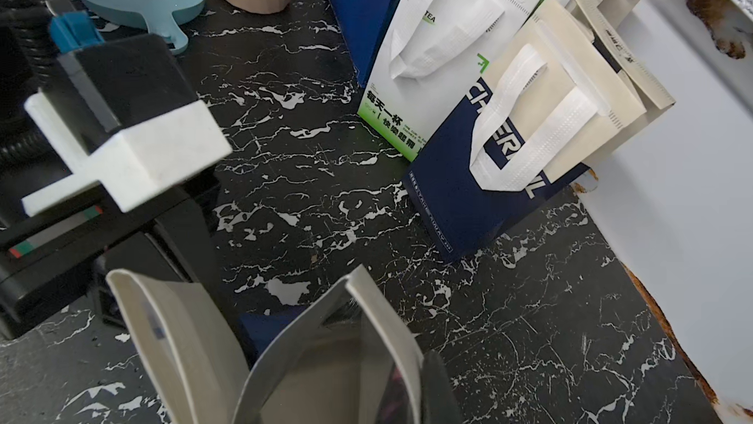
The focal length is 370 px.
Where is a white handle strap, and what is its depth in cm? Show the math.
Location: (468, 29)
Edge pixels: (393, 77), (500, 6)
Size in the image = √((500 - 393)² + (77 - 6)²) = 128 px
Real size ≈ 13.3 cm
Depth = focal length × real size / size in the image = 370 × 13.3 / 128 = 38.4 cm
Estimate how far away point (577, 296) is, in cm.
51.2
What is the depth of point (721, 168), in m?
0.483
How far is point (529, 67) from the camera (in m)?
0.307
